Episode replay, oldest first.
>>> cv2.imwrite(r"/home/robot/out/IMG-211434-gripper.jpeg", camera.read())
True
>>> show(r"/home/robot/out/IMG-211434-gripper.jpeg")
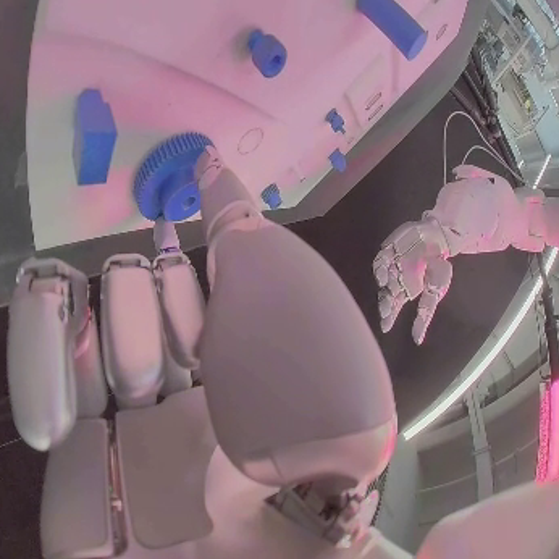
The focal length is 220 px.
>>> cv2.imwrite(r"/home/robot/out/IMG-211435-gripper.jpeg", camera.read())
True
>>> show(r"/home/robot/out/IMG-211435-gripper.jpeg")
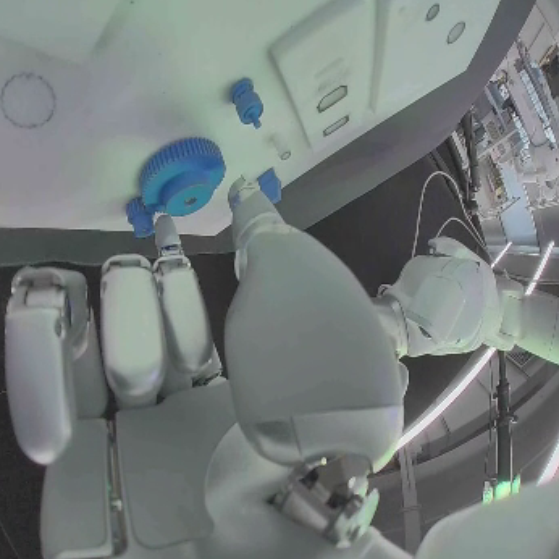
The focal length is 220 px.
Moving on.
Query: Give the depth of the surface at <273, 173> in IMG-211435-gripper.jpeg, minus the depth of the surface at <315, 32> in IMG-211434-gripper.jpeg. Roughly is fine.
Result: 12 cm
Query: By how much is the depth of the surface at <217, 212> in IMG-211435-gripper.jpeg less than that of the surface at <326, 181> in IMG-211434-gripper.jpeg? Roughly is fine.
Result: 19 cm
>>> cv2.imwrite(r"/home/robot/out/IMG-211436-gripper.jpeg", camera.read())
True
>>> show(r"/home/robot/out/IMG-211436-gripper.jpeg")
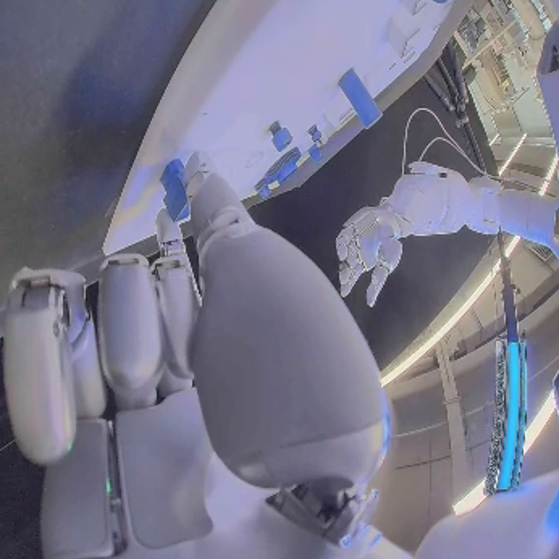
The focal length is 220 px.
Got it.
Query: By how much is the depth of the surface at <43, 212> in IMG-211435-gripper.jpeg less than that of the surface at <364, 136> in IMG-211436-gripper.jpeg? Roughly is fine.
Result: 68 cm
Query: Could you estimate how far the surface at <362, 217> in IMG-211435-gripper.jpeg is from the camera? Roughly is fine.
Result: 68 cm
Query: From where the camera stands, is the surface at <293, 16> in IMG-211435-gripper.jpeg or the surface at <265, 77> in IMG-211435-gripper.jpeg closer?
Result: the surface at <293, 16> in IMG-211435-gripper.jpeg
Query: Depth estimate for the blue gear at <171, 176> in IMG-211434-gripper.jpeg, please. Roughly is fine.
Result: 10 cm
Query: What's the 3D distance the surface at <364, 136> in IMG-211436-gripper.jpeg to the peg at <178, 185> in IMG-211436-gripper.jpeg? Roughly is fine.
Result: 86 cm
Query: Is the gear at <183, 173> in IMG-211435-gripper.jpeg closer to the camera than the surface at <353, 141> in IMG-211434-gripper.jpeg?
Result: yes
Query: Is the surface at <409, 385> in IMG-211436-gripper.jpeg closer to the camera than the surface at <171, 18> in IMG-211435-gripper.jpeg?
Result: no
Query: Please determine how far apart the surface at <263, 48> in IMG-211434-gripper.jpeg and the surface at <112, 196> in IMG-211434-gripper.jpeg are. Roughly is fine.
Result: 11 cm
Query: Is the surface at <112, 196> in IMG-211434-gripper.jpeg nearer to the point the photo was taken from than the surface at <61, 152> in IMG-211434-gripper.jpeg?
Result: no
